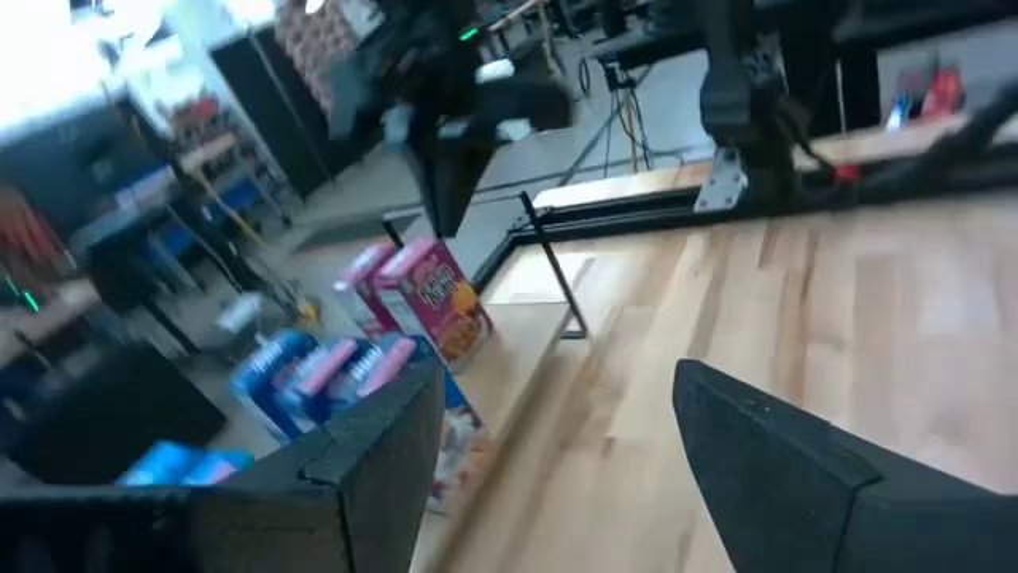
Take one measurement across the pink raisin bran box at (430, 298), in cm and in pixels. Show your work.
Physical size: about 12.8 cm
Endpoints: (399, 254), (471, 357)
Size in pixels = sqrt((471 - 399)^2 + (357 - 254)^2) = 126 px
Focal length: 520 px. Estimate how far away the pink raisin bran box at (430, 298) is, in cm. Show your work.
Distance from the camera = focal length * physical size / size in pixels = 520 * 12.8 / 126 = 52.8 cm
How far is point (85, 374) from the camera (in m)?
2.103
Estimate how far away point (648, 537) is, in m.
0.355
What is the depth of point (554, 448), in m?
0.454
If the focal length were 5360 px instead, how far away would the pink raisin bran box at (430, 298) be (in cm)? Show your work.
Distance from the camera = focal length * physical size / size in pixels = 5360 * 12.8 / 126 = 544.5 cm
